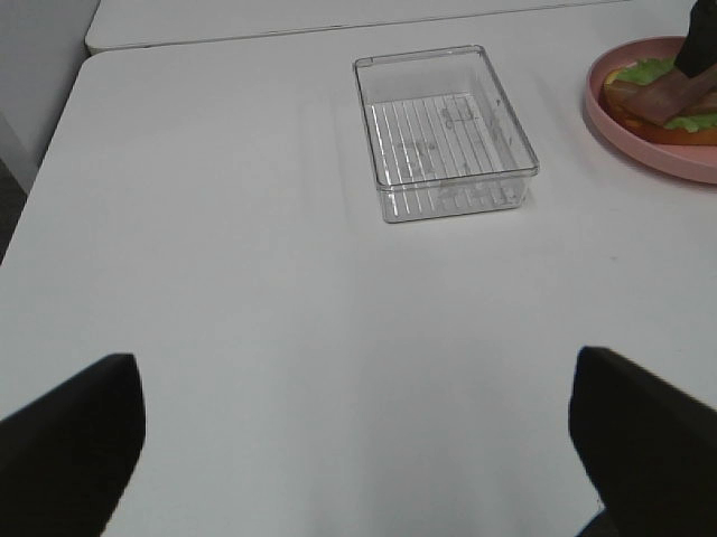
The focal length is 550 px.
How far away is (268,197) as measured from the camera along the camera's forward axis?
1.669 ft

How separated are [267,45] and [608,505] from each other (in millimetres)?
661

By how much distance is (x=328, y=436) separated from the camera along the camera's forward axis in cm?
36.1

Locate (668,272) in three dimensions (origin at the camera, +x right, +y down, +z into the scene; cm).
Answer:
(24.2, 2.2, 43.3)

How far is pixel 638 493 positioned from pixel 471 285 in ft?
1.113

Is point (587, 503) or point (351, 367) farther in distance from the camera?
point (351, 367)

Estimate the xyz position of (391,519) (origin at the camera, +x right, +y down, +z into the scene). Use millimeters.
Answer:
(21, 162, 328)

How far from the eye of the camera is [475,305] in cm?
42.2

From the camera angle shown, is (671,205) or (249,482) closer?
(249,482)

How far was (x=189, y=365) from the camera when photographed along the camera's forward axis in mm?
401

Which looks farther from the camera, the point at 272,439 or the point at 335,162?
the point at 335,162

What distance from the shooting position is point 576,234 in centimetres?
46.3

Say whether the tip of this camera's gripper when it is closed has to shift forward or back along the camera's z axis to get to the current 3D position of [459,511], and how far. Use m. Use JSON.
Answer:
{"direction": "forward", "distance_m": 0.208}

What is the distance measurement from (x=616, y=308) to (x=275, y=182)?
30.9 centimetres

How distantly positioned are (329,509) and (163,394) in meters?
0.141

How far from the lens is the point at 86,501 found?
0.098 m

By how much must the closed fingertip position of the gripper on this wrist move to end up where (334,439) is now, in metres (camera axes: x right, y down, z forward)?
(-0.014, 0.095, 0.240)

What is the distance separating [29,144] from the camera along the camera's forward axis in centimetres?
56.0

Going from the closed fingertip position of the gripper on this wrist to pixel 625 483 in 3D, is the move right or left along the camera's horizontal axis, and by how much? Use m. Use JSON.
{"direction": "right", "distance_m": 0.049}

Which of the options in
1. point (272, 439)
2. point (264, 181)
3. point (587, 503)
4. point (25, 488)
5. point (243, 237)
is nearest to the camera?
point (25, 488)

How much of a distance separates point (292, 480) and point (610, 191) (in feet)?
1.176

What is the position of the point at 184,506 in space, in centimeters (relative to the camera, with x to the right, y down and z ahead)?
(-10.4, 16.0, 33.9)

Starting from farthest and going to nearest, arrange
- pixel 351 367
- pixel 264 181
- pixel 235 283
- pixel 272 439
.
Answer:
pixel 264 181, pixel 235 283, pixel 351 367, pixel 272 439

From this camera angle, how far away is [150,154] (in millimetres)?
555

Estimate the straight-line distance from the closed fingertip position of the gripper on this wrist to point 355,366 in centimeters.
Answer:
27.8

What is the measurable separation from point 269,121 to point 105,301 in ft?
0.816

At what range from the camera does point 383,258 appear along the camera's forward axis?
0.456 metres
